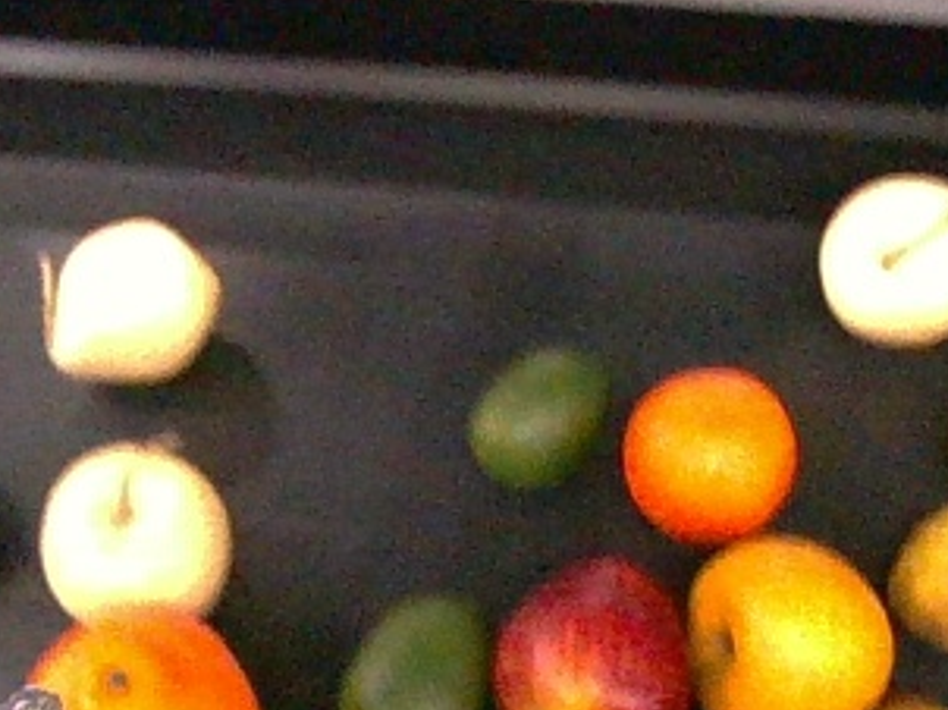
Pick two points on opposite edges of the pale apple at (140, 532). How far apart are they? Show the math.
True size ≈ 8.2 cm
Edge pixels: (42, 532), (230, 532)
Apparent size = 230 - 42 = 188 px
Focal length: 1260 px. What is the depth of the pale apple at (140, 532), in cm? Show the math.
Depth = focal length * true size / apparent size = 1260 * 8.2 / 188 = 55.0 cm
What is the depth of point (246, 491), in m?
0.62
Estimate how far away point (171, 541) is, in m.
0.54
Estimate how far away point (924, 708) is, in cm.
50.5
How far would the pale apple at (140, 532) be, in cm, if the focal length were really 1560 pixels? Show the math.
Depth = focal length * true size / apparent size = 1560 * 8.2 / 188 = 68.0 cm
